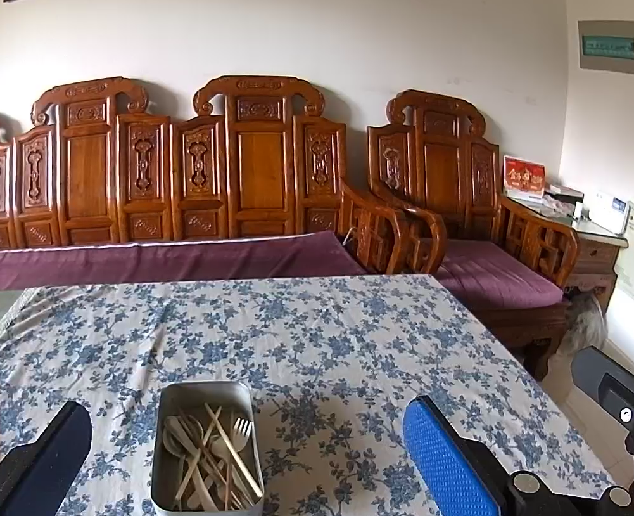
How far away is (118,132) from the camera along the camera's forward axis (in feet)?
4.372

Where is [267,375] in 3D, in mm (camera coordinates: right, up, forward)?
(-77, -189, 605)

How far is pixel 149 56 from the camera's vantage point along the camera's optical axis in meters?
1.315

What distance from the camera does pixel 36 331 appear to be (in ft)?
2.043

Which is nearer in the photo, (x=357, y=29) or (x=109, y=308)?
(x=109, y=308)

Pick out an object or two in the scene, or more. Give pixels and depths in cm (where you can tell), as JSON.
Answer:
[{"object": "carved wooden sofa", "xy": [154, 192], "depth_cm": 141.0}, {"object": "blue-flowered tablecloth", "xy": [313, 344], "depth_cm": 69.9}, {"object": "grey metal tin", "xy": [162, 471]}]

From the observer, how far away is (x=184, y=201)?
4.732 ft

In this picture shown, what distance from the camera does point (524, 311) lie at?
1.218 meters

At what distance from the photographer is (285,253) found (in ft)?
4.476

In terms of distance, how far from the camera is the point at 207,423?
0.486m

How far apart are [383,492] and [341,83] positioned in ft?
4.976

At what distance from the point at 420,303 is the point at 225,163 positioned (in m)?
0.949

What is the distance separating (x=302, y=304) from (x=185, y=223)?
0.821 meters

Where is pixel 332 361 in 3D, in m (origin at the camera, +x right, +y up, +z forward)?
(0.029, -0.177, 0.661)

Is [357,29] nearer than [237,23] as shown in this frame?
No

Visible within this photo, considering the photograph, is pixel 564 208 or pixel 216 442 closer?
pixel 216 442

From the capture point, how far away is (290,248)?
1.419 m

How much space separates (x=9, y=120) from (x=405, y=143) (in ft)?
5.678
